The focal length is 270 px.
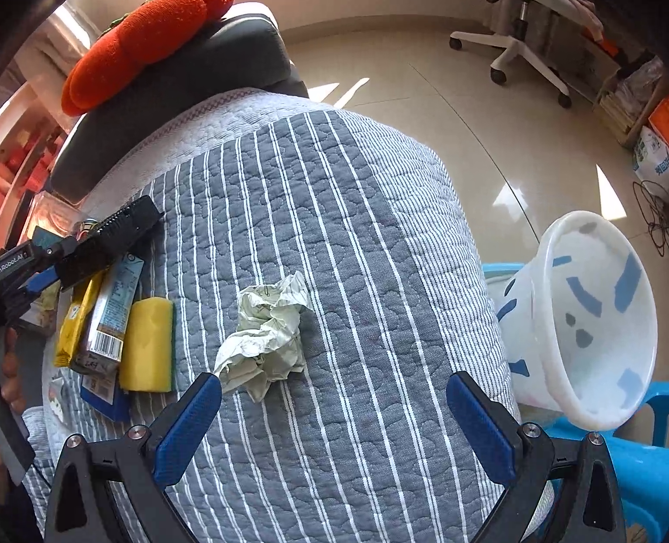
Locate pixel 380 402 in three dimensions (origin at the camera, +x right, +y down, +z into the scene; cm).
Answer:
(3.3, 9.3, 17.4)

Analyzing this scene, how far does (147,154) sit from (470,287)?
0.467 metres

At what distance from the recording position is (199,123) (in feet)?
1.048

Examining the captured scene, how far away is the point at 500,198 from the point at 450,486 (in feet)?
1.891

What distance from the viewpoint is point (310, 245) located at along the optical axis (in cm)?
22.3

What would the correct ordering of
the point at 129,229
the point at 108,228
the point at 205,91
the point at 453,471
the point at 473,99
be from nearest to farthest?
the point at 453,471 → the point at 108,228 → the point at 129,229 → the point at 205,91 → the point at 473,99

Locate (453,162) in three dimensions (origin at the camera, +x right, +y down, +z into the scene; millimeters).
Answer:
(282, -267, 563)

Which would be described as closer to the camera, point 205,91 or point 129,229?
point 129,229

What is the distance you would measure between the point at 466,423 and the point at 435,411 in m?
0.093

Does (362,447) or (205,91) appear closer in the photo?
(362,447)

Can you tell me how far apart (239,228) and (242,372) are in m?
0.143

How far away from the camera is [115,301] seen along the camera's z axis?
185mm

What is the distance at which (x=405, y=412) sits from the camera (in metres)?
0.168

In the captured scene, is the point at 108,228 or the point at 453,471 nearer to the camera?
the point at 453,471

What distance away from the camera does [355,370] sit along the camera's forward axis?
185mm

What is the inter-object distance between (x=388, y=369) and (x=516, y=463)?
135mm

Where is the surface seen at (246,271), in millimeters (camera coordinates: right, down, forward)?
(-76, -1, 226)

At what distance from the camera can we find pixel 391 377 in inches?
7.08

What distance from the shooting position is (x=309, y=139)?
10.29 inches

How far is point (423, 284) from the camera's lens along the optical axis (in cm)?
19.5

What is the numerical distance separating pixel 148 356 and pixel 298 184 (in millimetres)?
208

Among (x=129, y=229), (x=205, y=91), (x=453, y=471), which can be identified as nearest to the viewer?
(x=453, y=471)

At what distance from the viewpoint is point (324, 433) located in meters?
0.170
